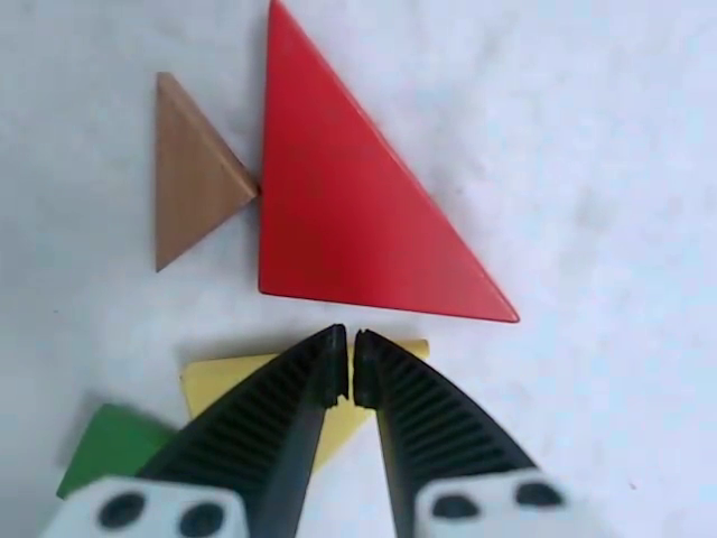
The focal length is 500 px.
How far from the camera would you say the red triangle at <347, 219> is?
A: 36.4 cm
B: 17.2 cm
C: 25.0 cm
D: 11.8 cm
Answer: D
How far from the camera would you say the surface at <601, 58> is?
A: 11.0 cm
B: 7.5 cm
C: 3.5 cm
D: 5.1 cm
Answer: A
How far from the camera would you say the surface at <364, 309> is?
A: 13.3 cm
B: 7.3 cm
Answer: A
How far from the camera would you say the surface at <260, 79> is?
A: 6.3 cm
B: 11.5 cm
Answer: B
How far from the camera would you say the green square at <106, 443> is?
A: 6.5 cm
B: 65.4 cm
C: 30.3 cm
D: 14.1 cm
Answer: D
How far from the camera would you say the brown triangle at <191, 174> is?
A: 11.5 cm
B: 18.6 cm
Answer: A
How far does the surface at <392, 272> lie from the point of view of this shot?
A: 12.3 cm
B: 17.9 cm
Answer: A
